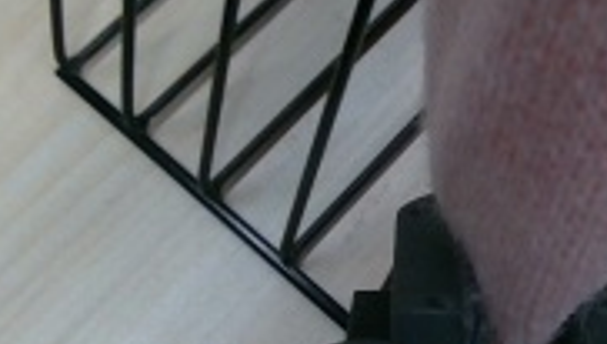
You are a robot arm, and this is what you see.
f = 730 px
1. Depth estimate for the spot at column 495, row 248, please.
8.1 centimeters
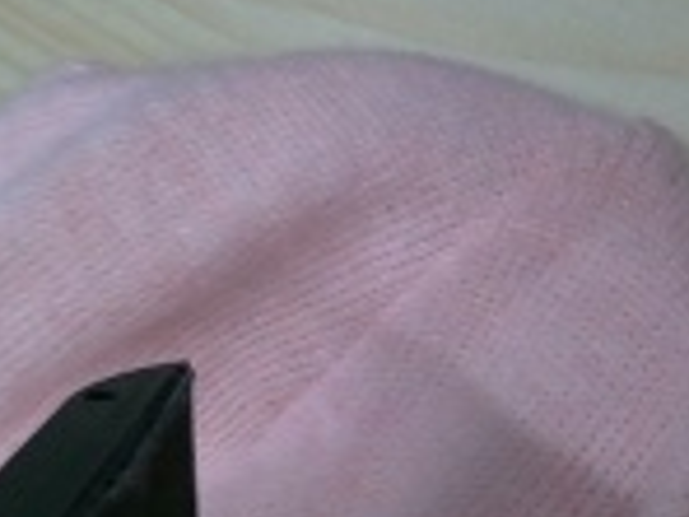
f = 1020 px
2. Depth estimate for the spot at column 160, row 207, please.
14.0 centimeters
